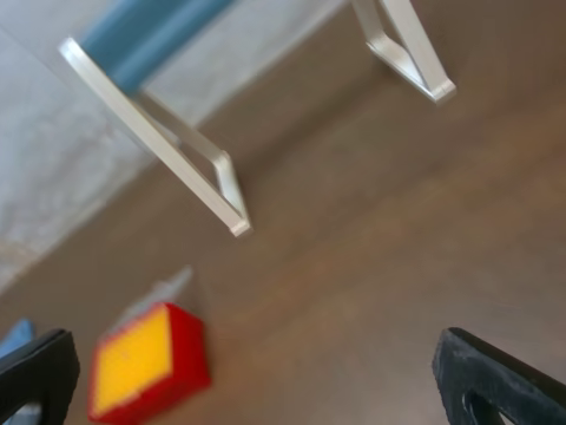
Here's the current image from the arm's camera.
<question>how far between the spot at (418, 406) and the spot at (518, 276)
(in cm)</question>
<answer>12.4</answer>
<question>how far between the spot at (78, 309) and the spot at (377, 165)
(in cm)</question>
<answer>52.7</answer>
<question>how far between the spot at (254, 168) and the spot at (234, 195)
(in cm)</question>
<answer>5.8</answer>
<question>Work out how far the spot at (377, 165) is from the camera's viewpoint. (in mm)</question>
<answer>437</answer>
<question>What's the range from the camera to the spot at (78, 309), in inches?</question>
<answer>24.4</answer>
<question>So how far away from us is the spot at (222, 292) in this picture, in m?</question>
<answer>0.463</answer>
